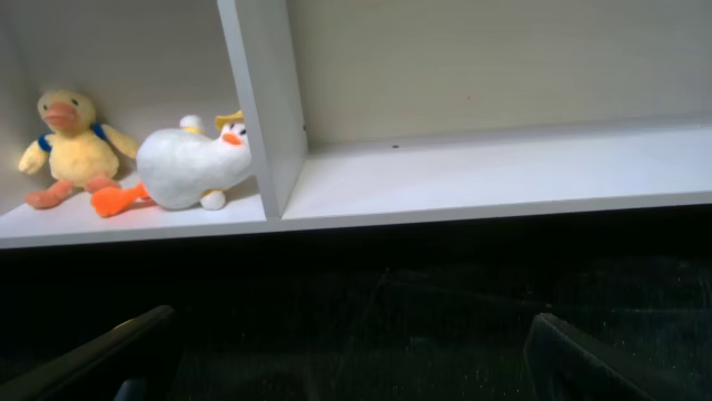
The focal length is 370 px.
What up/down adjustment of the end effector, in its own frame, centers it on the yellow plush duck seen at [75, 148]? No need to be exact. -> Down: 6 centimeters.
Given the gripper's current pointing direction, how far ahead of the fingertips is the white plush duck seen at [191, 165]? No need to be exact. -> 23 centimeters.
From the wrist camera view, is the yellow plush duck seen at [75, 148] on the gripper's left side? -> Yes.
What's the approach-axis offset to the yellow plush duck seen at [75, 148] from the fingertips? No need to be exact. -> 30 centimeters.
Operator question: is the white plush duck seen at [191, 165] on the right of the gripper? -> No.
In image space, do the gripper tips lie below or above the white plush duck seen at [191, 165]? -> Below.
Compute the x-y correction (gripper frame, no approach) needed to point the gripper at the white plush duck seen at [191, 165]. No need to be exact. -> Left: 15 centimeters; down: 5 centimeters.
